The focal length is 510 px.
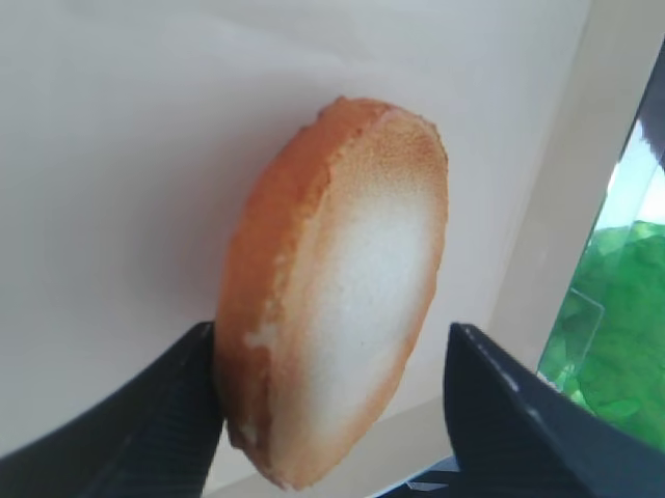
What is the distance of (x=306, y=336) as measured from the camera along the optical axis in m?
0.096

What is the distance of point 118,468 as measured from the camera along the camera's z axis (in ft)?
0.211

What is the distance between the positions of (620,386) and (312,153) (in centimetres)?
22.2

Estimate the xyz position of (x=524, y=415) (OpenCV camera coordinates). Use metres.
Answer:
(0.029, 0.029, 0.079)

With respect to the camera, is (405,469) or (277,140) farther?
(405,469)

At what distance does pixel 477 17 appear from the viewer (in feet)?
0.490

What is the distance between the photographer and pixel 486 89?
6.49 inches

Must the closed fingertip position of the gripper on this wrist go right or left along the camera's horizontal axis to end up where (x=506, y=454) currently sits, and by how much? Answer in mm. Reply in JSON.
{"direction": "right", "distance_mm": 27}

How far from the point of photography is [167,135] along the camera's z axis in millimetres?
120

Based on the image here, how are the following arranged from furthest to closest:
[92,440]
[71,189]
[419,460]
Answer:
[419,460], [71,189], [92,440]

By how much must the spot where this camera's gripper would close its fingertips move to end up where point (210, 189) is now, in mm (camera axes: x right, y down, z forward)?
(-33, -37, 10)

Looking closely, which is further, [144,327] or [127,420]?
[144,327]

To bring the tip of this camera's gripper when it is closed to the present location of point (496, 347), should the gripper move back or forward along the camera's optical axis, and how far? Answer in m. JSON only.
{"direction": "back", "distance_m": 0.017}

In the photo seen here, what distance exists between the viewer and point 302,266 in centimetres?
9.0

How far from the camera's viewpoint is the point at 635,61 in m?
0.170

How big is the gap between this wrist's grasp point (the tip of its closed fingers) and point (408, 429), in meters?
0.125

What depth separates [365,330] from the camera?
112 mm

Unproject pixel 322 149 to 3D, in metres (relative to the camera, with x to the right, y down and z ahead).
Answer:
(-0.002, -0.014, 0.095)

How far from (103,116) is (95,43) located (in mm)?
15

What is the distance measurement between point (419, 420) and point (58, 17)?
0.204m

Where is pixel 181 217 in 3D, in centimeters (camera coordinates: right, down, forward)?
(-3.9, -0.2, 13.0)

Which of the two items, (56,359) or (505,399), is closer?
(505,399)

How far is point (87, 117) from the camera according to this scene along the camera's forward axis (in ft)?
0.359

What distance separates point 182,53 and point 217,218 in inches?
1.69

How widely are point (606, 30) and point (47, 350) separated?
0.642ft

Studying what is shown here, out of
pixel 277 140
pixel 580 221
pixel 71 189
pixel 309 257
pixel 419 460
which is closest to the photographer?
pixel 309 257

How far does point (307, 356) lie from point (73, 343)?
71 millimetres
